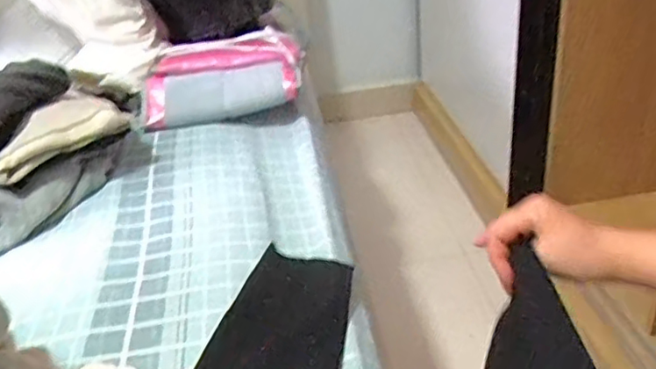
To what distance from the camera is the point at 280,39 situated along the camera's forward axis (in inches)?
42.11

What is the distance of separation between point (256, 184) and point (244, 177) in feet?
0.07

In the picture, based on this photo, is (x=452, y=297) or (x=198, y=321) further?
(x=452, y=297)

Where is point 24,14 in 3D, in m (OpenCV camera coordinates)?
(-0.515, -0.289, 1.032)

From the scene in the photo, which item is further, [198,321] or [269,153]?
[269,153]

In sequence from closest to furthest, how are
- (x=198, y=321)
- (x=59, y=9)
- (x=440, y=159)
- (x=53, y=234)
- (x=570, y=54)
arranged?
(x=198, y=321) → (x=570, y=54) → (x=53, y=234) → (x=59, y=9) → (x=440, y=159)

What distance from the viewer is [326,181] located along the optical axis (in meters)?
0.85

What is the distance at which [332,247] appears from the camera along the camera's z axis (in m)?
0.69

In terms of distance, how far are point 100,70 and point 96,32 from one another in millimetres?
65

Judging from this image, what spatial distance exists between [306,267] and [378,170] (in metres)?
0.90

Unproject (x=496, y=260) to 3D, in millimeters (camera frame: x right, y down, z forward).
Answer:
(148, 66, 531)

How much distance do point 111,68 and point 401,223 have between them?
73.2 cm

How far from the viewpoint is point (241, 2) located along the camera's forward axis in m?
1.10

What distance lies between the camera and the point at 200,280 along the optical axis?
638 mm

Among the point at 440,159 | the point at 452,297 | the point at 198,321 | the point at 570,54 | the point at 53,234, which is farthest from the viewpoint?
the point at 440,159

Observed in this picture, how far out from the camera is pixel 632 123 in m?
0.88

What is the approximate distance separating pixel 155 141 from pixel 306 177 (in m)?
0.26

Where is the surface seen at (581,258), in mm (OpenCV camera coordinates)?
(203, 59, 485)

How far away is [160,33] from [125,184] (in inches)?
15.04

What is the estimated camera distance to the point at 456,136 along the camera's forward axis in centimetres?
159.6

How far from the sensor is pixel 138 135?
95.9cm

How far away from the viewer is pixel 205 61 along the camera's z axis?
1015 mm

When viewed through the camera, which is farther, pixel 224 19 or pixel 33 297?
pixel 224 19
